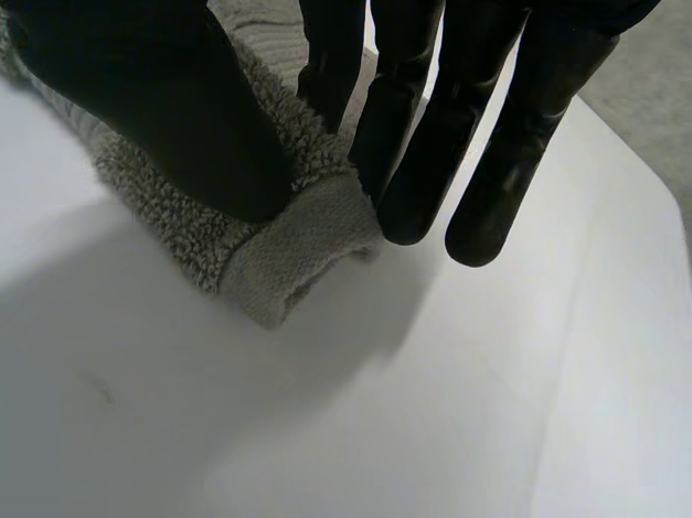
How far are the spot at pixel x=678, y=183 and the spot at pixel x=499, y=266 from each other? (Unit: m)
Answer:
Approx. 0.518 metres
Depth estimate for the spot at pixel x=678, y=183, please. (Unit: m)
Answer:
Approx. 0.570 metres
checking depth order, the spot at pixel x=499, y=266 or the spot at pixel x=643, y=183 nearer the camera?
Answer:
The spot at pixel x=499, y=266
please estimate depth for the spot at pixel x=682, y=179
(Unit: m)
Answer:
Approx. 0.565 metres
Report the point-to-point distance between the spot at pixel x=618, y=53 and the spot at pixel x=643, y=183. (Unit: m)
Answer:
Approx. 0.170 metres
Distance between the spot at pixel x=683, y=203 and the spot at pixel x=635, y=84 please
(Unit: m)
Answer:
Approx. 0.172 metres
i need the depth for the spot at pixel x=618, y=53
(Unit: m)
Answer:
Approx. 0.537 metres
